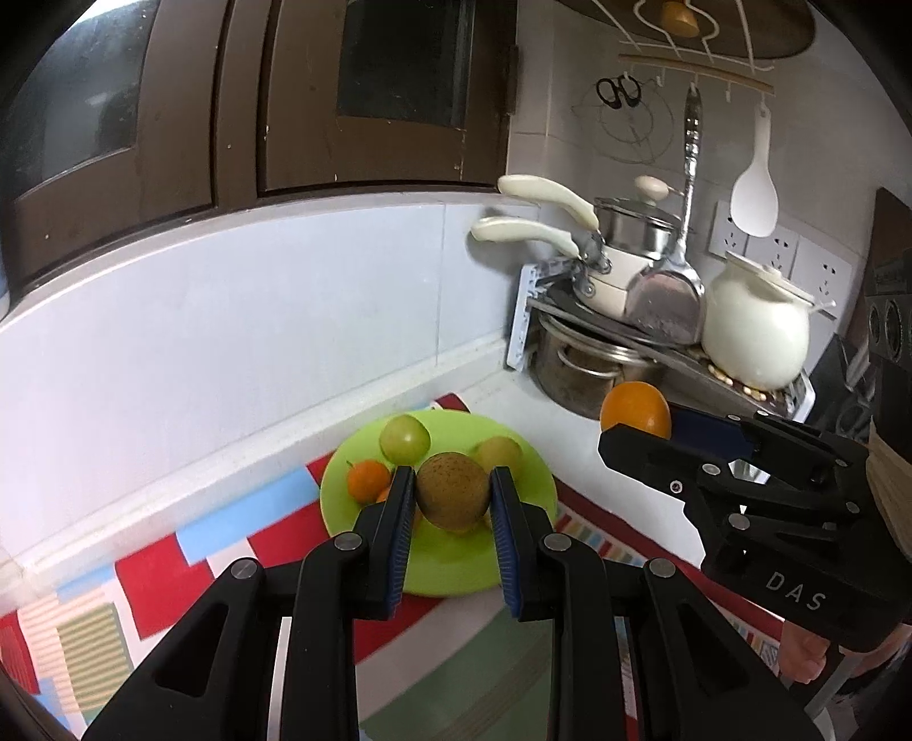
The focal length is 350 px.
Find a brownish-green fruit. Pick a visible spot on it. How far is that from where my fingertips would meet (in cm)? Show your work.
Where the fingertips would meet: at (451, 477), depth ≈ 13.1 cm
Brownish-green fruit: at (454, 495), depth ≈ 10.5 cm
Ahead = object depth - fingertip depth = 10.5 - 13.1 = -2.6 cm
Right of the fingertips ≈ 0.1 cm
Down from the fingertips ≈ -0.1 cm
Total distance = √(ahead² + right² + down²) = √((-2.6)² + 0.1² + (-0.1)²) = 2.6 cm
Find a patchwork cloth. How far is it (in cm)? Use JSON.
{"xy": [454, 670], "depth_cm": 19.1}
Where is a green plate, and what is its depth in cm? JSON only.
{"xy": [448, 564], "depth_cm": 25.9}
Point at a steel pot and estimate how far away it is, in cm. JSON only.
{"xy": [577, 366], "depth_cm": 40.9}
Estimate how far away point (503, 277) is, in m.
0.463
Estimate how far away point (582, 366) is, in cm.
41.0
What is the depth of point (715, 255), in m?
0.405
